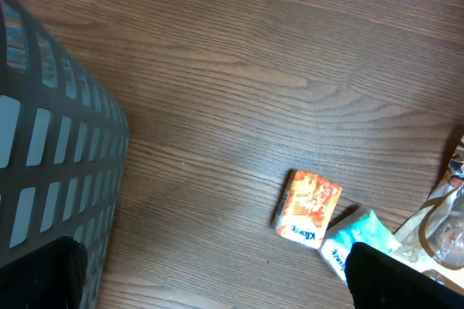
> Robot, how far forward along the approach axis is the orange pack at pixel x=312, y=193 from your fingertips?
The orange pack at pixel x=312, y=193: 18 cm.
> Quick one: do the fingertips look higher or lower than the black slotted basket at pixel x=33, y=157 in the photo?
In the photo, the fingertips appear lower than the black slotted basket at pixel x=33, y=157.
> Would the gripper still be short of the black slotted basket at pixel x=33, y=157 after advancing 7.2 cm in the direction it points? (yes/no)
no
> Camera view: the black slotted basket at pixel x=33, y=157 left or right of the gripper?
Should be left.
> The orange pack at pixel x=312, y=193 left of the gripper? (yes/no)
no
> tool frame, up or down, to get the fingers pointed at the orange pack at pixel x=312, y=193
You'd move down.
